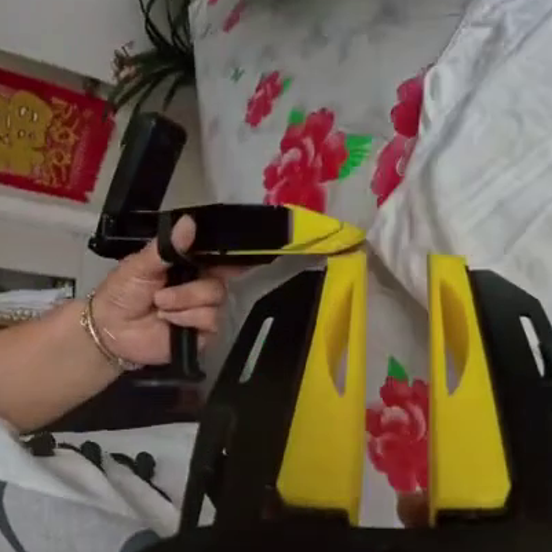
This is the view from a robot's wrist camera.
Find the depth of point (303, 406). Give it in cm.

From the lens, point (303, 406) is about 7.6 centimeters away.

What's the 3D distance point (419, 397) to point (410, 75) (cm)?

As the crow flies, point (419, 397) to point (410, 75) is 26.3 centimeters.

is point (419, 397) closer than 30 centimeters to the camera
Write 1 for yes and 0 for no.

1

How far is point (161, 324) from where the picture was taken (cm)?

Seen from the camera, point (161, 324) lies at a depth of 28.0 centimeters.

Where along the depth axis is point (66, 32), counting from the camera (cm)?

Relative to the camera, point (66, 32) sits at a depth of 136.7 centimeters.

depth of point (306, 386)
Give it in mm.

The estimated depth of point (306, 386) from the camera is 80 millimeters.

